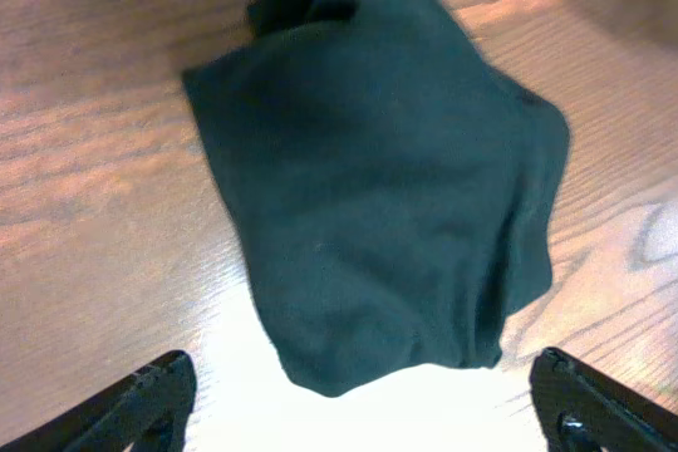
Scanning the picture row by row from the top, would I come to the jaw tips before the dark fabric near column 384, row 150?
No.
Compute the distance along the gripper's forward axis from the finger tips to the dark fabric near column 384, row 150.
16.4 centimetres.
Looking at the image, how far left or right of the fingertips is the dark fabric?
Right by 1.2 centimetres.
